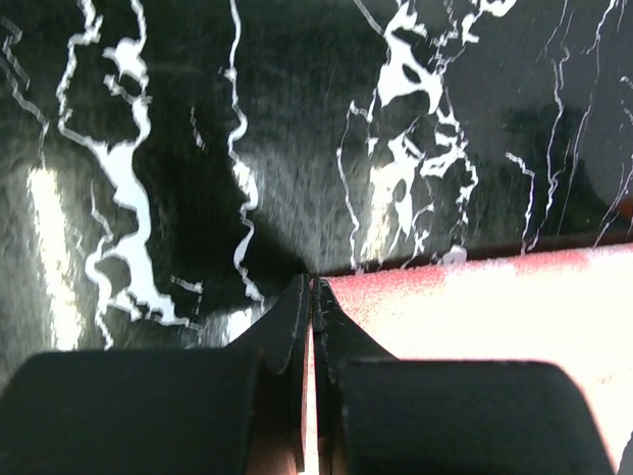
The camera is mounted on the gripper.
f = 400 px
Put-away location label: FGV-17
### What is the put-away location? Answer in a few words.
FGV-17

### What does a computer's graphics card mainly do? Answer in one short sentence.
It processes and produces the images shown on the screen.

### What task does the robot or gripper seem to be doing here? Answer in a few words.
Gripping or handling a cloth

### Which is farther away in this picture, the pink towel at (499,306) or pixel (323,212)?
pink towel at (499,306)

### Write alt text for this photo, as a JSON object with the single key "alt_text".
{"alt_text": "Close-up from a gripper camera of black jaws at the edge of a pink and white cloth on a shiny black surface with white veins."}

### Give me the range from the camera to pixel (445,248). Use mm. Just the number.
174

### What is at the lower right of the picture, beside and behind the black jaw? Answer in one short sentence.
It is a soft, fuzzy-edged pink cloth that looks white where the light is bright.

